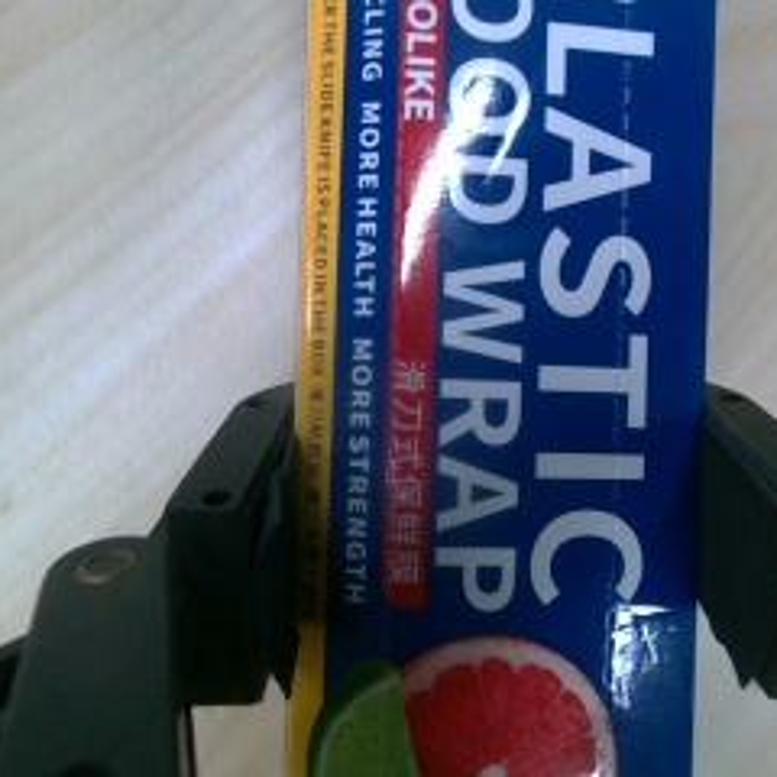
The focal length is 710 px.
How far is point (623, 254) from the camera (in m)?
0.09
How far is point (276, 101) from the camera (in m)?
0.14
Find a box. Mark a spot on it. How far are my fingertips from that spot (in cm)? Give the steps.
Where the fingertips would meet: pixel (477, 435), depth ~ 11.4 cm
Box: pixel (509, 140), depth ~ 8.9 cm
Ahead = object depth - fingertip depth = 8.9 - 11.4 = -2.5 cm
Right of the fingertips ~ 0.2 cm
Down from the fingertips ~ -3.9 cm
Straight-line distance = sqrt(ahead**2 + right**2 + down**2) = sqrt((-2.5)**2 + 0.2**2 + (-3.9)**2) = 4.6 cm
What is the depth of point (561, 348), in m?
0.09
